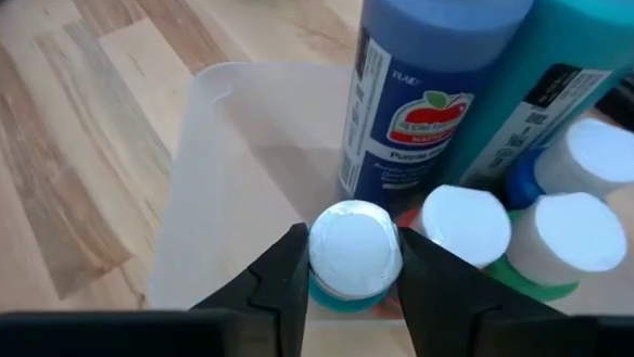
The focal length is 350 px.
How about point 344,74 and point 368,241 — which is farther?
point 344,74

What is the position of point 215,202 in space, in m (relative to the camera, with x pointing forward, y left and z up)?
(0.214, 0.061, -0.014)

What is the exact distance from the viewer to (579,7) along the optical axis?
0.321ft

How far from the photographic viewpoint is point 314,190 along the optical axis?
219mm

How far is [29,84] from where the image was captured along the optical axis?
0.256 metres

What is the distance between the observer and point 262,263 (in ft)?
0.259

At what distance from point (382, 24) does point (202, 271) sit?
156 mm

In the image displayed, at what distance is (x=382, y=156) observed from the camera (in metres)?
0.153

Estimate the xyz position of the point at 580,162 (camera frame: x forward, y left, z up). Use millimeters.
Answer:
(117, -89, 5)

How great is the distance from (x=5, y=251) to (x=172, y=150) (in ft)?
0.344

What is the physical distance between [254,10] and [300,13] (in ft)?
0.127

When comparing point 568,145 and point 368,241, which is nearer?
point 368,241

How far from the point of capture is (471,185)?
0.171 meters

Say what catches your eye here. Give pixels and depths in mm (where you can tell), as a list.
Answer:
- tall purple bottle [434, 81]: 111 mm
- tall teal bottle [559, 81]: 115 mm
- clear plastic tray [233, 168]

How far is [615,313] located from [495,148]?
0.440 ft

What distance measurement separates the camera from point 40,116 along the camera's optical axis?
0.796 feet

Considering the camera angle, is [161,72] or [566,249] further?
[161,72]

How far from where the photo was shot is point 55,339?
35 millimetres
